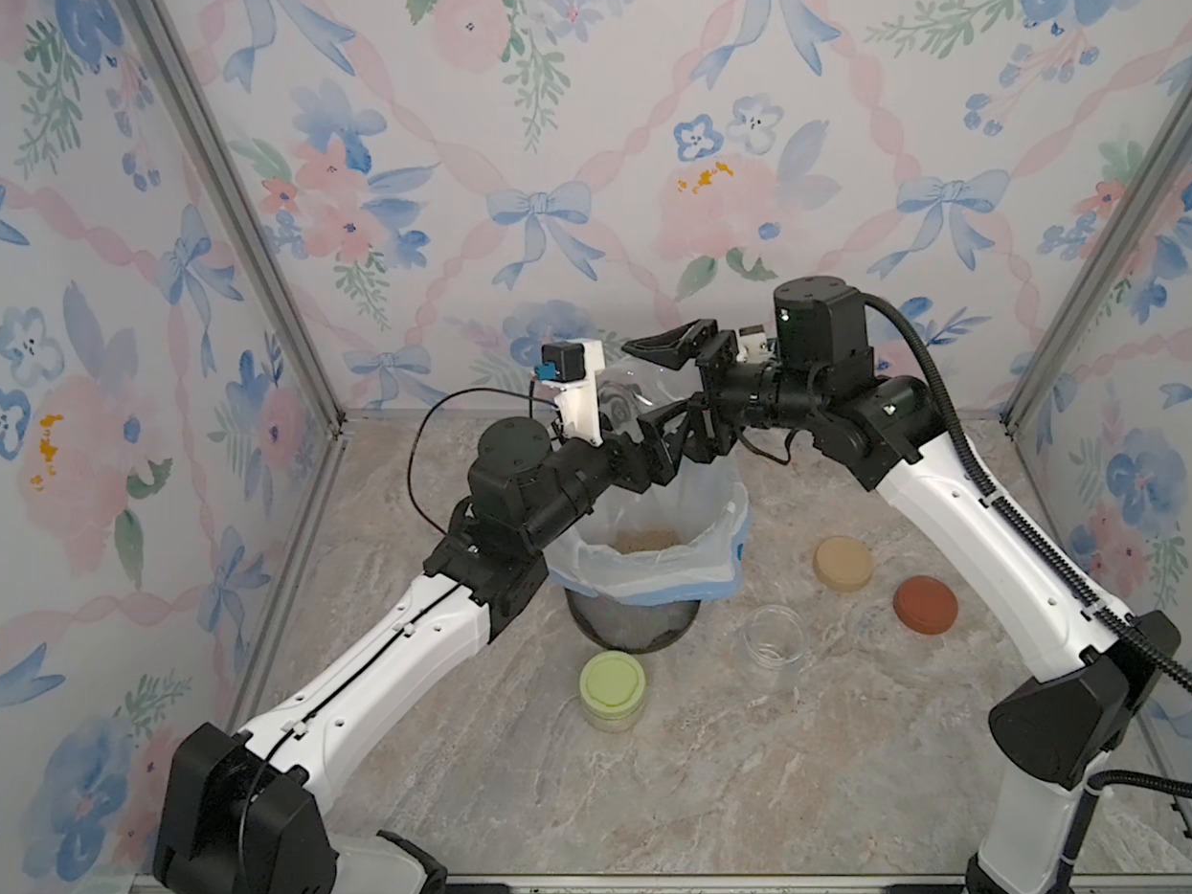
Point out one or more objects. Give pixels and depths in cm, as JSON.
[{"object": "green lid jar", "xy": [611, 686], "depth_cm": 85.8}, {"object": "glass jar with rice", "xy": [778, 636], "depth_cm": 97.1}]
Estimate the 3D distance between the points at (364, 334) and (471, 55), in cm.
46.8
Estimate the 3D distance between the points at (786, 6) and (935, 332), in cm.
54.9
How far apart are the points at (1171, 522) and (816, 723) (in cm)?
52.3
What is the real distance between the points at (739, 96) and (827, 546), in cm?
61.4
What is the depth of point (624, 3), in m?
0.799
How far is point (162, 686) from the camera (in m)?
0.826
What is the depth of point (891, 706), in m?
0.912
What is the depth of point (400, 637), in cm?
50.8
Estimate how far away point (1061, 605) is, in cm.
47.7
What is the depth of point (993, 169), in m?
0.939
